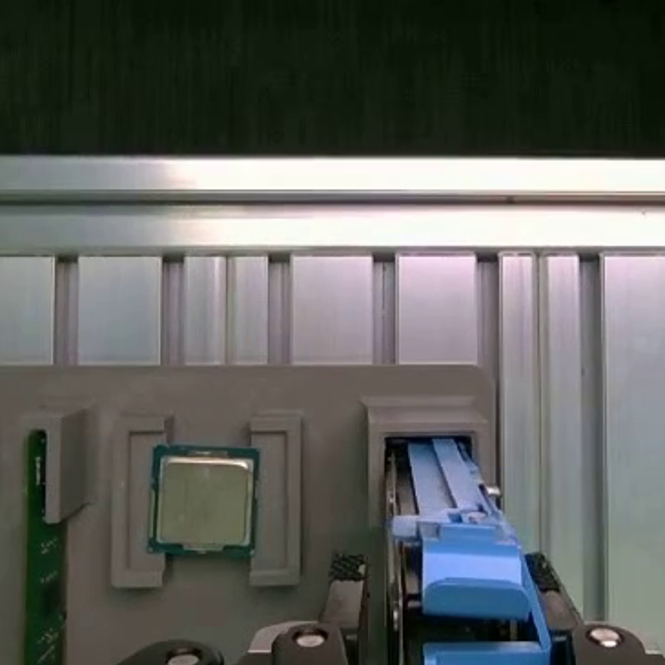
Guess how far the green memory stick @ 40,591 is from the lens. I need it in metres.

0.240 m

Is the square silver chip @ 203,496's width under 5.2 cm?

yes

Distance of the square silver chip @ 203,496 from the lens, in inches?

9.8 in

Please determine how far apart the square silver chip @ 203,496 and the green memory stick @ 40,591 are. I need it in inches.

2.4 in

